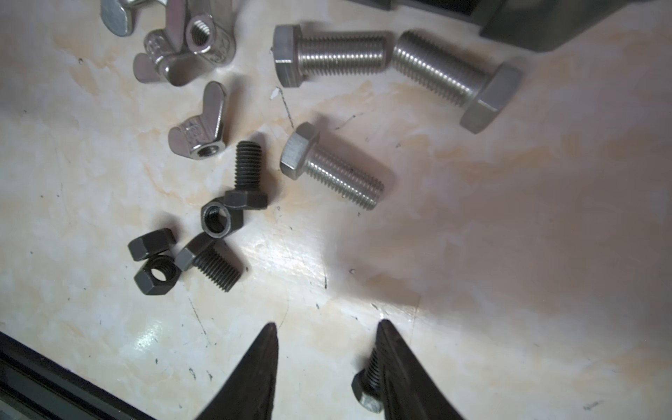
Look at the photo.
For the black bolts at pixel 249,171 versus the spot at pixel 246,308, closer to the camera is the black bolts at pixel 249,171.
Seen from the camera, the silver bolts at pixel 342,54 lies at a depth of 107 mm.
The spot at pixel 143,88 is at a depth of 151 mm.
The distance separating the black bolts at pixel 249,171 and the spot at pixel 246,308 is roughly 83 mm.
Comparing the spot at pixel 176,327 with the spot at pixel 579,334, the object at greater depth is the spot at pixel 176,327.
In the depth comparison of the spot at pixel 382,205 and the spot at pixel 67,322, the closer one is the spot at pixel 382,205.
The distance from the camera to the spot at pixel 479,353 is 123 mm.
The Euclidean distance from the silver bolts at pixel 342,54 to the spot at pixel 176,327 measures 193 mm.
